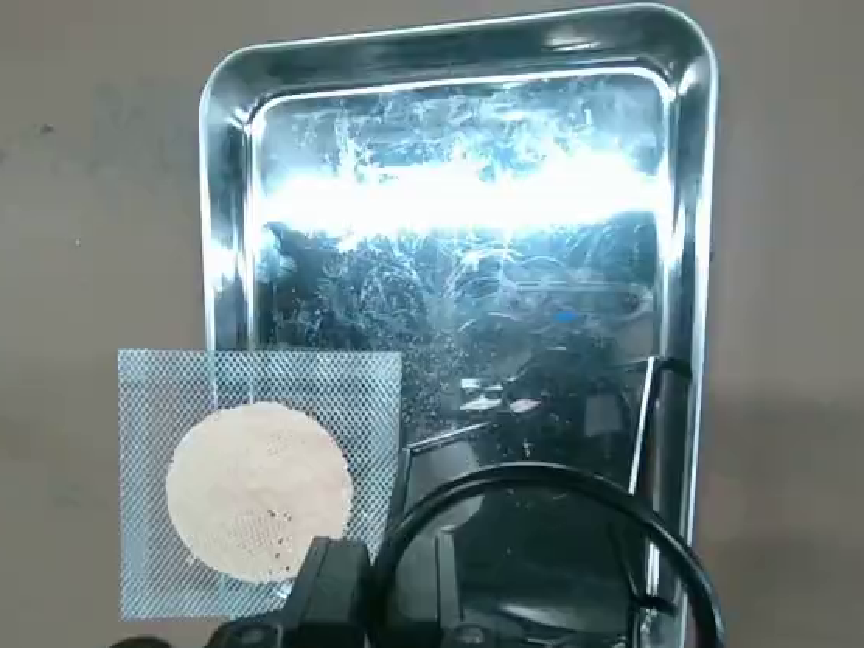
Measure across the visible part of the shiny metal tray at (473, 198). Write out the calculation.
True span: about 20.4 cm
Edge pixels: (204, 249), (705, 271)
Apparent span = sqrt((705 - 204)^2 + (271 - 249)^2) = 501 px
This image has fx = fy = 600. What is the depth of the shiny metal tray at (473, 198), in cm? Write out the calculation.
Distance from the camera = focal length * true span / apparent span = 600 * 20.4 / 501 = 24.4 cm
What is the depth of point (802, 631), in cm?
23.9
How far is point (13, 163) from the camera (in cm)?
30.7
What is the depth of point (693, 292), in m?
0.223
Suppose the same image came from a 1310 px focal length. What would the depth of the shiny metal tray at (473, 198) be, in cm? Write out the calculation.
Distance from the camera = focal length * true span / apparent span = 1310 * 20.4 / 501 = 53.3 cm
